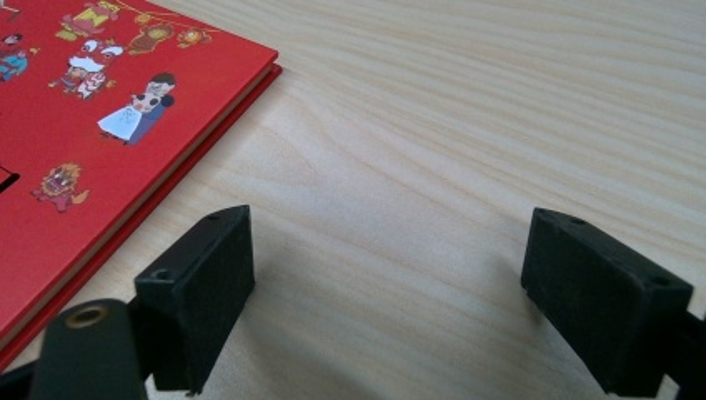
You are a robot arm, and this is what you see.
Would you say the spot at (322, 164) lies more than 4 inches from where the camera is?
Yes.
distance from camera to the spot at (393, 114)?
~5.2 inches.
Is the spot at (487, 229) less than 7 inches from the camera?
Yes.
What is the depth value of the spot at (137, 235)?
~4.3 inches.
